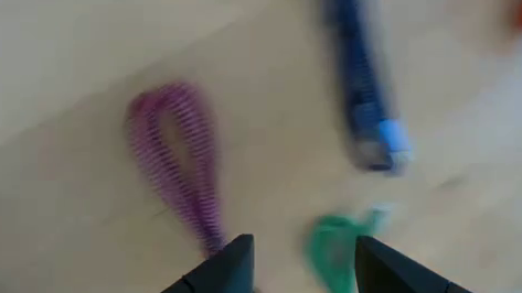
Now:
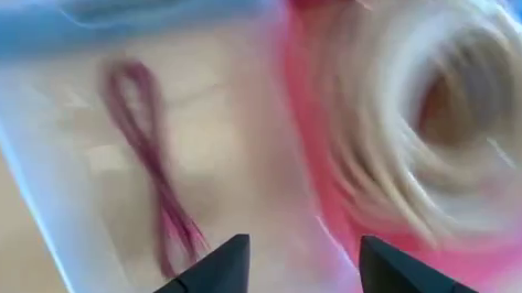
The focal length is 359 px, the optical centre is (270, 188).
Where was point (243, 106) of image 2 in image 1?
out of view
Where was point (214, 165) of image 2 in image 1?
out of view
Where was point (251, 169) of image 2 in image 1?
out of view
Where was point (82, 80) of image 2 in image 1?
out of view
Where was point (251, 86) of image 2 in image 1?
out of view
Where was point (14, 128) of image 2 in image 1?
out of view
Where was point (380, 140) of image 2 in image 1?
out of view
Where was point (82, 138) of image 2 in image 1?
out of view
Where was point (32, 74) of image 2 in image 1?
out of view
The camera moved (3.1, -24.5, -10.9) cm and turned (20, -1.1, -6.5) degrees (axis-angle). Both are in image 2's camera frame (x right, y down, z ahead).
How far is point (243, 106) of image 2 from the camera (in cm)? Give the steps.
Same point in image 1: out of view, so can't triangulate
Depth by eye ≈ 25.4 cm
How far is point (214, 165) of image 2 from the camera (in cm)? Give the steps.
Same point in image 1: out of view, so can't triangulate
Depth by eye ≈ 25.3 cm
